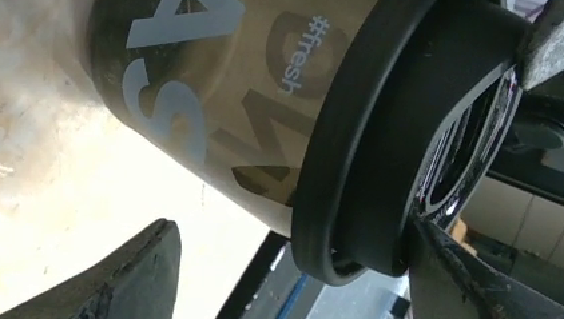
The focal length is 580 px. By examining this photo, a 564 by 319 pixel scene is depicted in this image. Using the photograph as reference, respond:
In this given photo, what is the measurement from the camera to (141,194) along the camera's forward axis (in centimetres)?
22.0

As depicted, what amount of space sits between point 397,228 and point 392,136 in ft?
0.07

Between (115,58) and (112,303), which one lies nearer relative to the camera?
(112,303)

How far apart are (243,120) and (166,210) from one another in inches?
4.83

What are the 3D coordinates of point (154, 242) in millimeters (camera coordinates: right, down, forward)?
(-27, 18, 124)

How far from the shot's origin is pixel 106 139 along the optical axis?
7.57 inches

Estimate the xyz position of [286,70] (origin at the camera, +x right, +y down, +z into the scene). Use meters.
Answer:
(0.001, -0.019, 0.124)

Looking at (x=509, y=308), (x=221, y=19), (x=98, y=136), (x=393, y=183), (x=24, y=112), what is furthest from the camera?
(x=98, y=136)

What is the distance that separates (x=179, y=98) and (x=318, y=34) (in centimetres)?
4.0

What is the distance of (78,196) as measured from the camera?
0.19 metres

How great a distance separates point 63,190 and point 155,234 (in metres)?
0.07

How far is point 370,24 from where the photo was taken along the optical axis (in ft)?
0.39

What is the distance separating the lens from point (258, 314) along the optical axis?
38.4 centimetres

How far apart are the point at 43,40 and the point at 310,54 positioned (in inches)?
3.08

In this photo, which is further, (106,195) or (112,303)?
(106,195)

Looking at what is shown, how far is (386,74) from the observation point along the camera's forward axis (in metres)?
0.12

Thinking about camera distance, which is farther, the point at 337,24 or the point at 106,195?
the point at 106,195

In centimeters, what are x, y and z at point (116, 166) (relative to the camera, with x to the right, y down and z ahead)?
(-5.8, 0.2, 20.2)

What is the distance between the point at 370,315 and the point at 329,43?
643 millimetres

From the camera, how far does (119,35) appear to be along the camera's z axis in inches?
6.24

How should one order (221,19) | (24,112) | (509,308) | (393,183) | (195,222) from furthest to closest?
(195,222), (24,112), (221,19), (393,183), (509,308)

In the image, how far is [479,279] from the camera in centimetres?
10.0

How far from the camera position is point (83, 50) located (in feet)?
0.55
